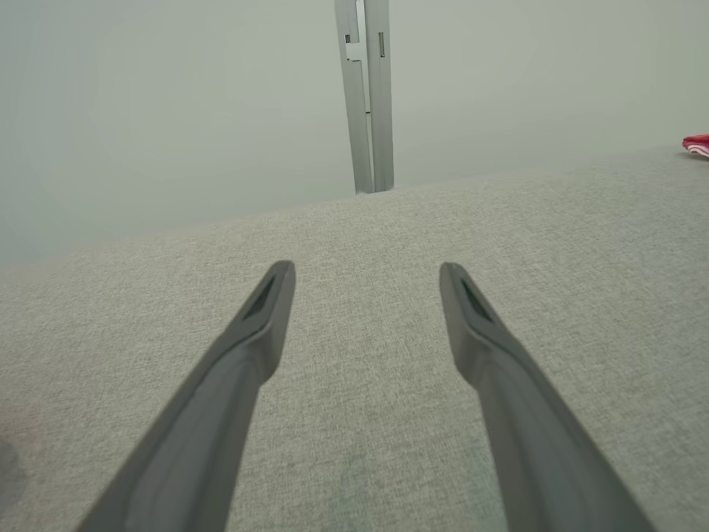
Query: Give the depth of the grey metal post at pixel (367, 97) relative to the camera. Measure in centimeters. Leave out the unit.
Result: 60.5
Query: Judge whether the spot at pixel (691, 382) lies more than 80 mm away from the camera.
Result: Yes.
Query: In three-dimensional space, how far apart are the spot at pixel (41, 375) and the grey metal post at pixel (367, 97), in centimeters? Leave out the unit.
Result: 57.2
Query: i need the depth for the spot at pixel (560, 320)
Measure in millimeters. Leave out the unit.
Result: 198
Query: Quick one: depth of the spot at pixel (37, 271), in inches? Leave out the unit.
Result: 12.5
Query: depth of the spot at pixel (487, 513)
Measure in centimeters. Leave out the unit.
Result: 13.1
